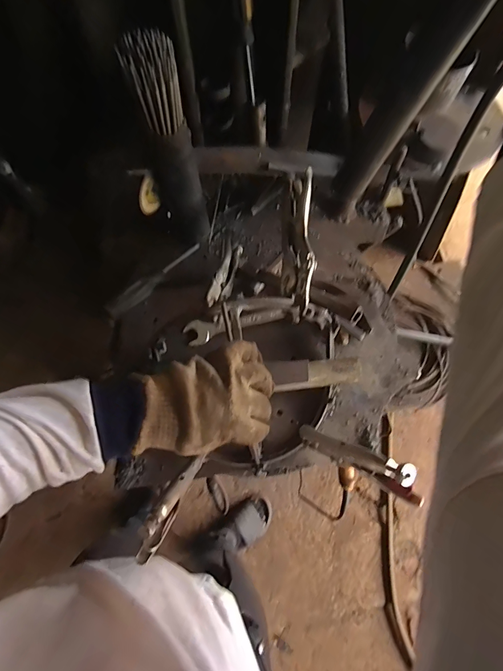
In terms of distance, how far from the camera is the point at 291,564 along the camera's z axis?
1.18m

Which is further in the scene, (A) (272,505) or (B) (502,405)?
(A) (272,505)

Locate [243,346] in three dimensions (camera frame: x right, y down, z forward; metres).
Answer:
(-0.009, 0.012, 0.401)

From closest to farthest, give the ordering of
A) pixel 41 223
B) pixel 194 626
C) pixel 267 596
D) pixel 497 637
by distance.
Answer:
pixel 497 637 → pixel 194 626 → pixel 267 596 → pixel 41 223

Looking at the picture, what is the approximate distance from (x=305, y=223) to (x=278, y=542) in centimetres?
108.8

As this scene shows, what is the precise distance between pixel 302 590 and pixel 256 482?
13.45 inches

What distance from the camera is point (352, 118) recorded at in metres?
0.63

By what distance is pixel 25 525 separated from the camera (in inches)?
47.03

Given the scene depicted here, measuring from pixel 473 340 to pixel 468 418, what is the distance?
0.05m

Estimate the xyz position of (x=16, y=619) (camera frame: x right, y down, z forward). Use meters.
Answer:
(-0.180, 0.217, 0.282)

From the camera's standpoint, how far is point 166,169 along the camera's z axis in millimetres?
481

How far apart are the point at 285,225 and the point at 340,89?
303 millimetres

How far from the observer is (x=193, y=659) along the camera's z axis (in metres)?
0.28

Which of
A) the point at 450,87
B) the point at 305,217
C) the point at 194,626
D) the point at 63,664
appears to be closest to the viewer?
the point at 63,664

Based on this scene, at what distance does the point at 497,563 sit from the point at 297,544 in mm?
1200

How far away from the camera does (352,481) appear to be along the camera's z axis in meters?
0.74

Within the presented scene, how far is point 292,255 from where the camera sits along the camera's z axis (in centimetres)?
49.0

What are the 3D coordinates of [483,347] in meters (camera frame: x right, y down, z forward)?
(0.143, 0.008, 0.227)

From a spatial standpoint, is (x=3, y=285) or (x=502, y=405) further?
(x=3, y=285)

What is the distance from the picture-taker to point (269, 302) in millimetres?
444

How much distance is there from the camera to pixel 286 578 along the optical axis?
45.91 inches

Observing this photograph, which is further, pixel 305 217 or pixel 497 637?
pixel 305 217

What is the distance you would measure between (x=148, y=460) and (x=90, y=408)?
0.22m
